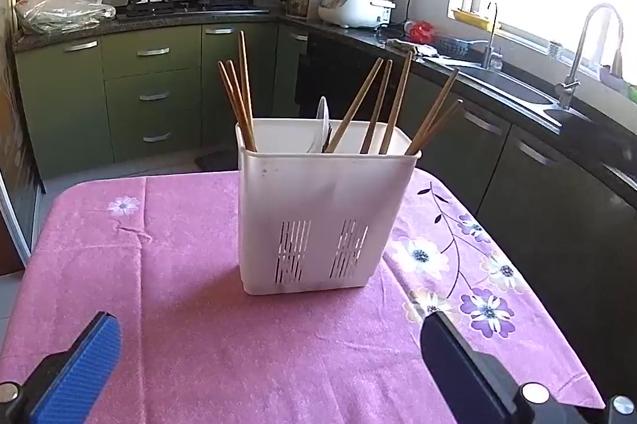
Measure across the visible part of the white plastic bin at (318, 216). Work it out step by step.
True size ≈ 13.5 cm
Edges: (238, 207), (399, 204)
Size in the image = √((399 - 238)² + (207 - 204)²) = 161 px
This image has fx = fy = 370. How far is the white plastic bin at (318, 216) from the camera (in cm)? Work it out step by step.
Depth = focal length × true size / size in the image = 370 × 13.5 / 161 = 31.0 cm
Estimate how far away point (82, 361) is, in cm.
8.5
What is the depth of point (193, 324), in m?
0.320
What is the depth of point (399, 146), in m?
0.303
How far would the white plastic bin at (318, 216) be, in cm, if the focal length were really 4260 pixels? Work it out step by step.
Depth = focal length × true size / size in the image = 4260 × 13.5 / 161 = 357.2 cm
